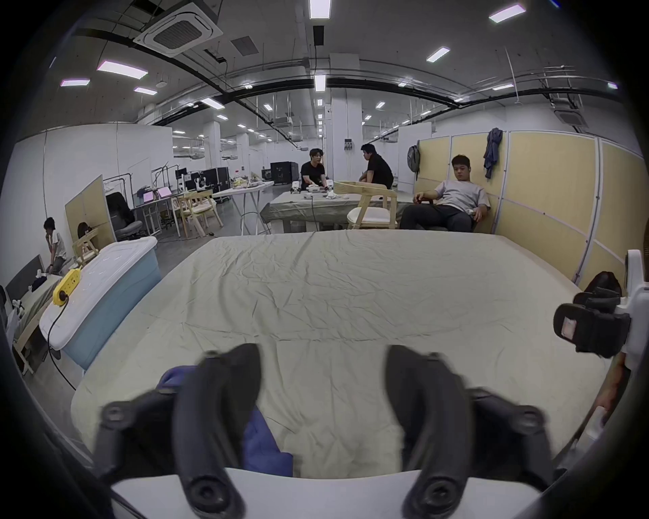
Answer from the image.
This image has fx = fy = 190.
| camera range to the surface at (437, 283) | 56.4 cm |
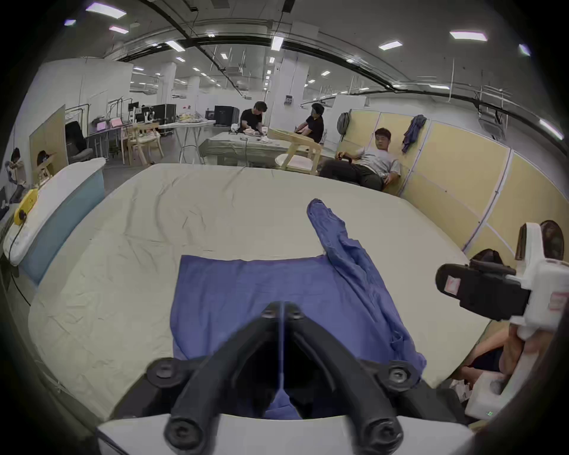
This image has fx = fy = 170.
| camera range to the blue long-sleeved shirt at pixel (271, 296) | 33.2 cm |
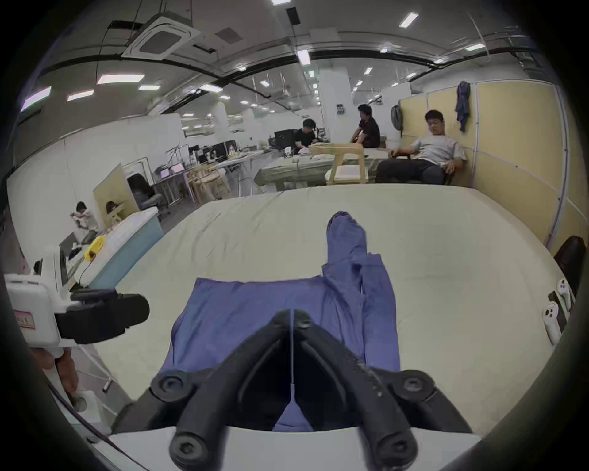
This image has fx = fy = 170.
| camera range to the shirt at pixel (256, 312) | 36.2 cm |
